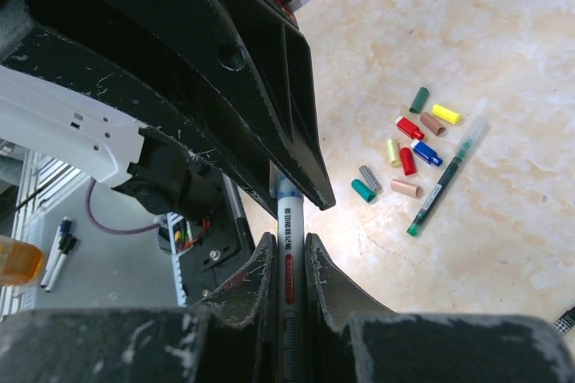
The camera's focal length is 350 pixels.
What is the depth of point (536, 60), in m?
0.359
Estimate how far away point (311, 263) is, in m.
0.108
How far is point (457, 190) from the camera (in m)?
0.348
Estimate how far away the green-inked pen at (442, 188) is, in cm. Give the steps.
Actual span: about 14.5 cm
Edges: (414, 236), (484, 118)
Span in pixels = sqrt((484 - 414)^2 + (236 - 118)^2) = 137 px
Depth = focal length * actual span / span in pixels = 350 * 14.5 / 137 = 37.0 cm
